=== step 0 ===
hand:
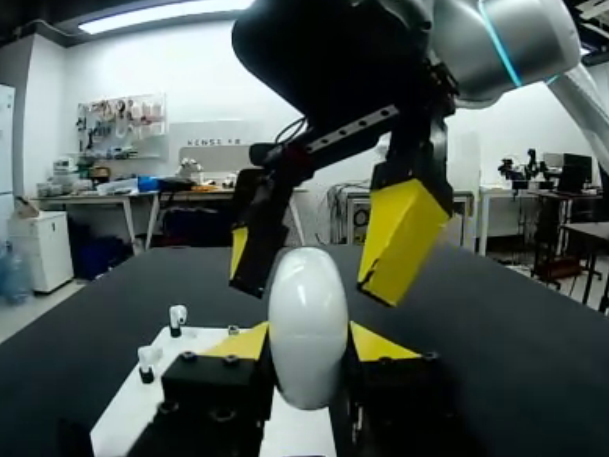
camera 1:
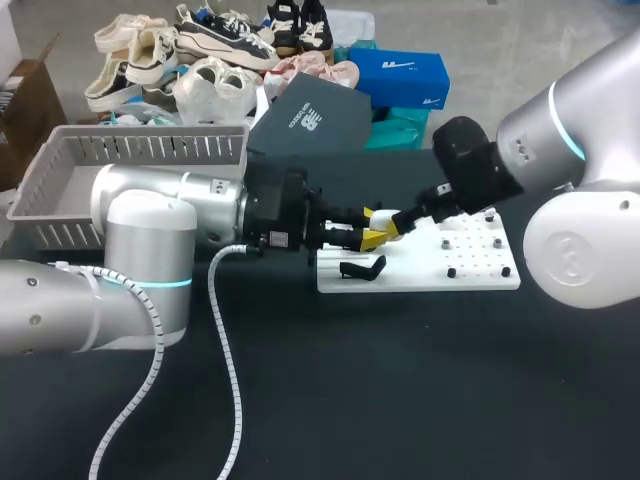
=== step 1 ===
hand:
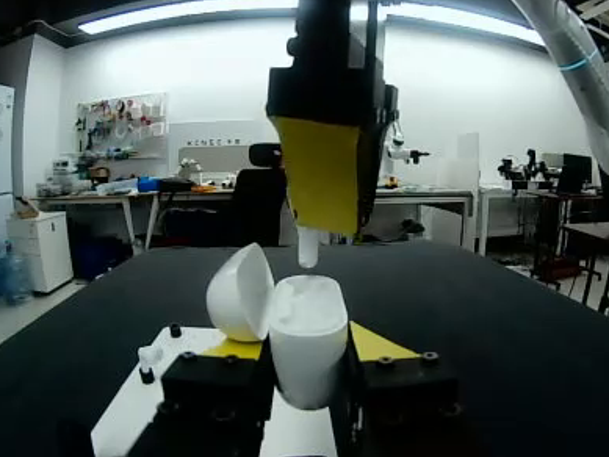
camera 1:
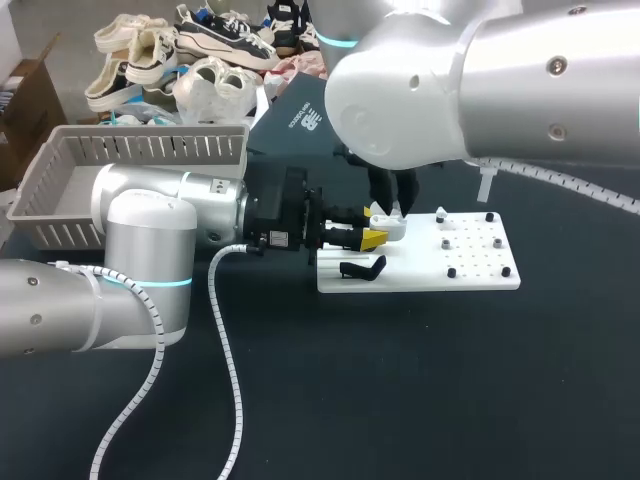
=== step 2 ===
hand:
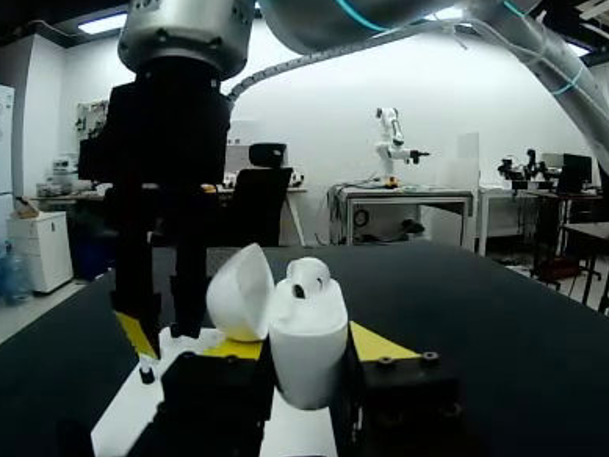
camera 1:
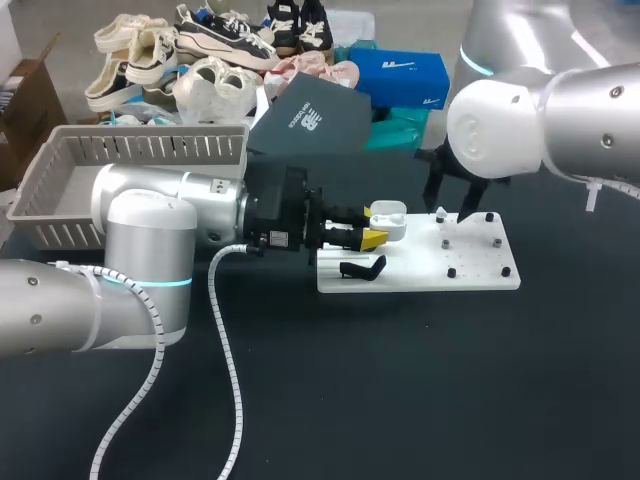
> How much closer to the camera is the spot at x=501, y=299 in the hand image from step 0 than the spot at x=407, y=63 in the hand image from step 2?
2.56 meters.
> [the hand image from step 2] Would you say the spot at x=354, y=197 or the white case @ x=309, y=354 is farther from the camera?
The spot at x=354, y=197.
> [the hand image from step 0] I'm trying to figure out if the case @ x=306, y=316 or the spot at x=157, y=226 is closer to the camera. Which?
The case @ x=306, y=316.
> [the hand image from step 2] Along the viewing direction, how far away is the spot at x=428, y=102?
2.99 meters.
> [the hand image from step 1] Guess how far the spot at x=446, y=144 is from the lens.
3.05 meters.
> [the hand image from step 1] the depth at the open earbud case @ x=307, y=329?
0.09 meters.
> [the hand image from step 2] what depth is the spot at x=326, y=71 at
2.94 meters.
